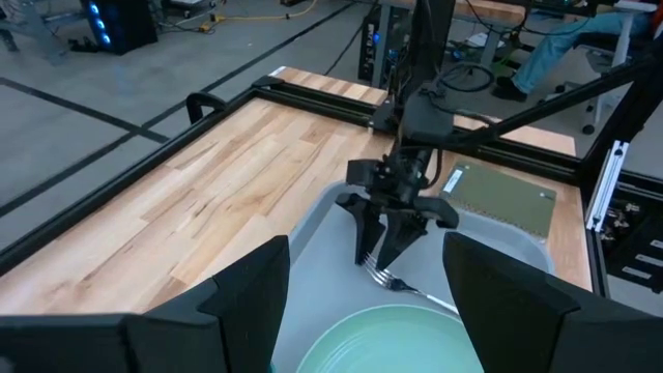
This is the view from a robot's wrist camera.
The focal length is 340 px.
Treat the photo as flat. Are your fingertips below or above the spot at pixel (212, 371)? above
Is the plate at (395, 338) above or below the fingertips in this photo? below
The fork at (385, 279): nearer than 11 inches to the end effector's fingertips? no
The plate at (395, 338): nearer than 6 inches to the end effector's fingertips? no
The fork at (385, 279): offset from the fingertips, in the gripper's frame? right: 2.3 inches, down: 8.6 inches, forward: 11.7 inches
